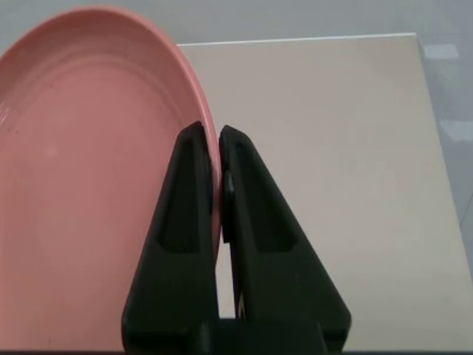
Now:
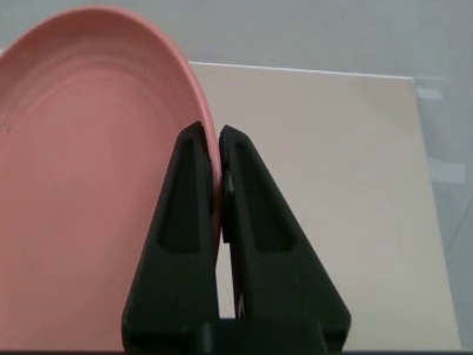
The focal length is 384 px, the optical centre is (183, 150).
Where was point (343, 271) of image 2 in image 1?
[353, 228]
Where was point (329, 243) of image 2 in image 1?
[338, 203]
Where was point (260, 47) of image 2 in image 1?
[258, 22]
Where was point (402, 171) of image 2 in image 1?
[407, 128]
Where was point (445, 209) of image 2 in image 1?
[462, 165]
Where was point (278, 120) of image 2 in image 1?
[280, 91]
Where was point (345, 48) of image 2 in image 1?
[343, 13]
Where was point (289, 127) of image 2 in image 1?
[292, 97]
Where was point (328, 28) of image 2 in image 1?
out of view
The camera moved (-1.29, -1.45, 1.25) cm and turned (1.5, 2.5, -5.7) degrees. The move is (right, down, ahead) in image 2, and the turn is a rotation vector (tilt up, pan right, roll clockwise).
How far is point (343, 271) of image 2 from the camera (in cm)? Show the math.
Same point in image 1: (353, 228)
Lens distortion: small
Corrected for the turn = (353, 228) rotated by (-1.5, -2.5, 5.7) degrees = (325, 253)
Shift in x = 325 − 343 = -18 px
Pixels from centre = 325 − 183 = 142 px
Depth = (focal length × move right − pixels from centre × move ahead) / shift = (384 × (-1.29) − 142 × 1.25) / (-18) = (-495.36 − 177.5) / (-18) = -672.86 / (-18) = 37.4 cm
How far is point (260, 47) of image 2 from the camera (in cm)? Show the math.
Same point in image 1: (258, 22)
Lens distortion: small
Corrected for the turn = (258, 22) rotated by (-1.5, -2.5, 5.7) degrees = (252, 41)
Shift in x = 252 − 260 = -8 px, too small to triangulate
Depth ≈ 72.6 cm
